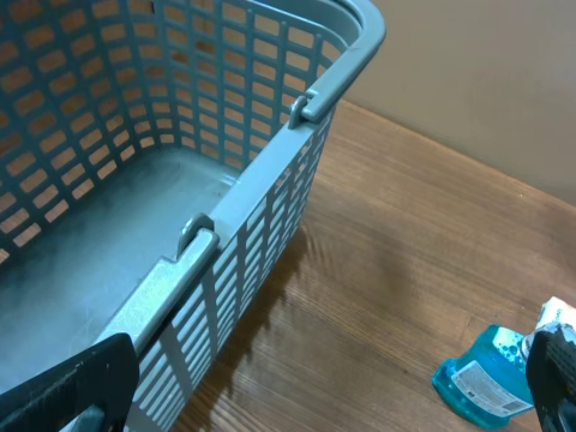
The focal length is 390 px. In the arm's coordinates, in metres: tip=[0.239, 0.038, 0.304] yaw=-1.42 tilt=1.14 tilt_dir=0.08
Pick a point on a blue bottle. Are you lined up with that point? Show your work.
Blue bottle: at (479, 379)
Spot straight below the gripper: below the image
Gap right in the image ≈ 0.170 m
Gap up in the image ≈ 0.069 m
Image right, in the arm's axes = (cos(yaw), sin(yaw)) = (cos(-1.42), sin(-1.42)) = (0.150, -0.989)
Image up, in the arm's axes = (-sin(yaw), cos(yaw)) = (0.989, 0.150)
Move = gap right · image right + gap up · image up = 0.170 · (0.150, -0.989) + 0.069 · (0.989, 0.150) = (0.094, -0.158) m
Target = tip + move = (0.239, 0.038) + (0.094, -0.158) = (0.333, -0.120) m
Length of the move = √(0.094² + (-0.158)²) = 0.184 m
Lined up (within 0.02 m)? 0.184 ≥ 0.02, so no
